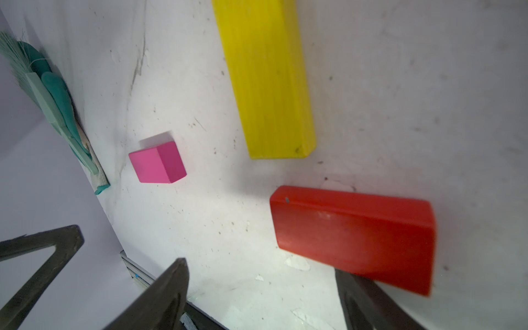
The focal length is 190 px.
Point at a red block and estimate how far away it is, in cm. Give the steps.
Location: (354, 237)
Edge pixels: (347, 272), (355, 193)
Size in the image = √((355 - 347)² + (272 - 193)²) = 79 px
Physical size ≈ 3.2 cm
Depth = focal length × physical size / size in the image = 190 × 3.2 / 79 = 7.7 cm
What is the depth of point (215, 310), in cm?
22.3
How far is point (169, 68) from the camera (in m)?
0.12
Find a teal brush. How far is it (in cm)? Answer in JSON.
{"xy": [57, 108], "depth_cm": 26.2}
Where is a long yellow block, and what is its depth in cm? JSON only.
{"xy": [265, 76], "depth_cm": 6.9}
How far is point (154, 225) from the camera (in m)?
0.24
